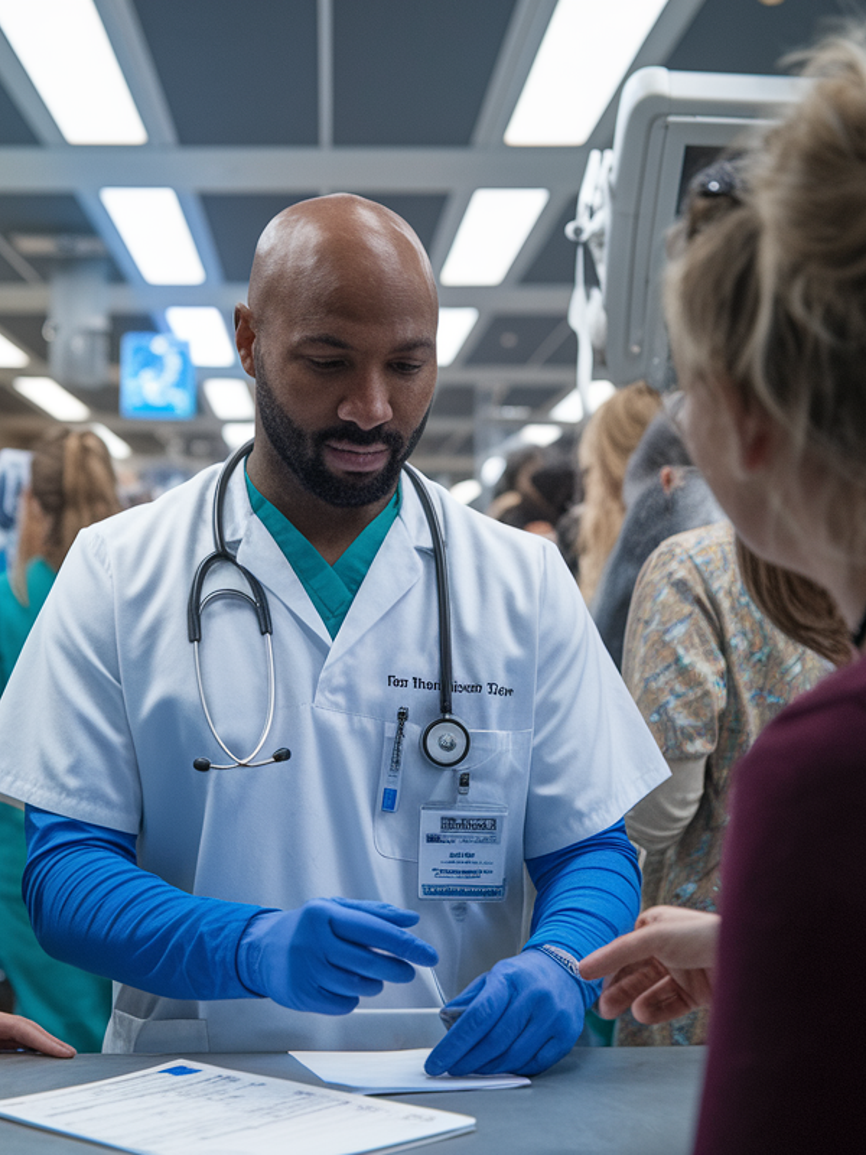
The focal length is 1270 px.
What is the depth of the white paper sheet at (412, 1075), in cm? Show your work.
Opposite edges: (290, 1053), (530, 1082)
Actual size ≈ 22.5 cm
Apparent size = sqrt((530 - 290)^2 + (1082 - 1053)^2) = 242 px
Distance from the camera = focal length * actual size / apparent size = 1270 * 22.5 / 242 = 118.1 cm
